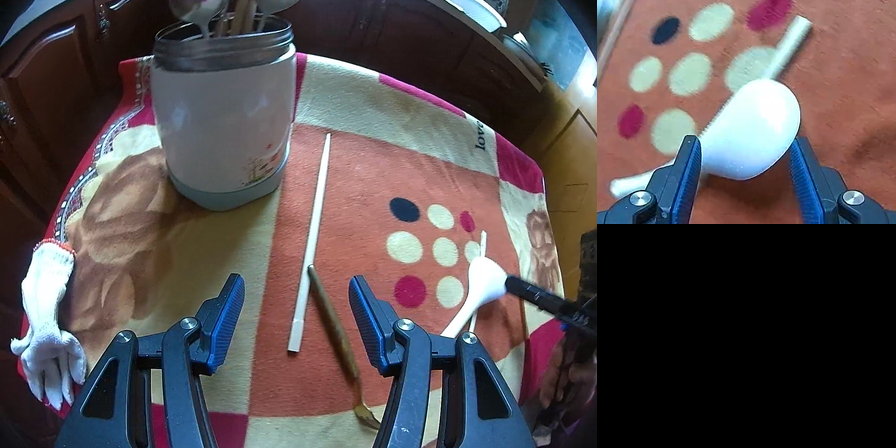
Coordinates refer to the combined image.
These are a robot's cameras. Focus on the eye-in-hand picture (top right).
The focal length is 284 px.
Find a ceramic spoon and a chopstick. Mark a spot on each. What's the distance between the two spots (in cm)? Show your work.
Ceramic spoon: at (761, 138), depth ≈ 12.6 cm
Chopstick: at (613, 32), depth ≈ 29.3 cm
Gap across the image ≈ 16.8 cm
Depth gap = 29.3 - 12.6 = 16.7 cm
Total distance = sqrt(gap across the image^2 + depth gap^2) = sqrt(16.8^2 + 16.7^2) = 23.7 cm
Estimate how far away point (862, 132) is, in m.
0.116
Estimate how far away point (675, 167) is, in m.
0.098
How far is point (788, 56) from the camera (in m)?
0.155
